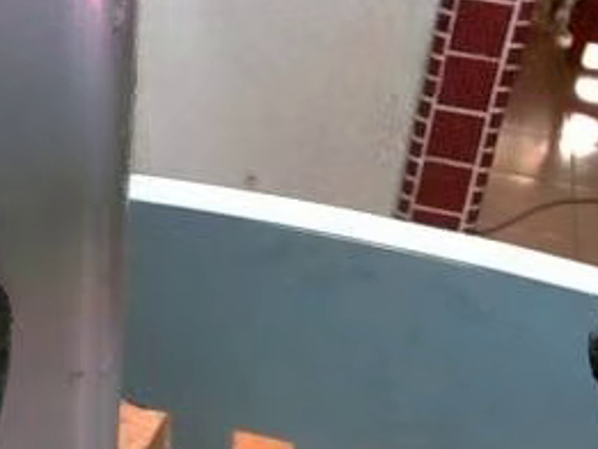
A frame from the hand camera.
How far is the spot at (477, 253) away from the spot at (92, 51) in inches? I get 18.0 inches.
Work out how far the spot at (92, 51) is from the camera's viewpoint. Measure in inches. The spot at (92, 51) sits about 3.6 inches away.
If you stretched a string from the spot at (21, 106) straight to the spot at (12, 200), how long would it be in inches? roughly 0.4 inches
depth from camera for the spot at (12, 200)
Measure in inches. 3.7 inches or so.
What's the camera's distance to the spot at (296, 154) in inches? 35.3 inches, roughly.
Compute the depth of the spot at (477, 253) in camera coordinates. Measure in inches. It's roughly 21.0 inches from the lens.
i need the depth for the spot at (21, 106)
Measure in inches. Around 3.6 inches.
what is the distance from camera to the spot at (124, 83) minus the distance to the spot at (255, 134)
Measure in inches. Around -31.4 inches, I think.
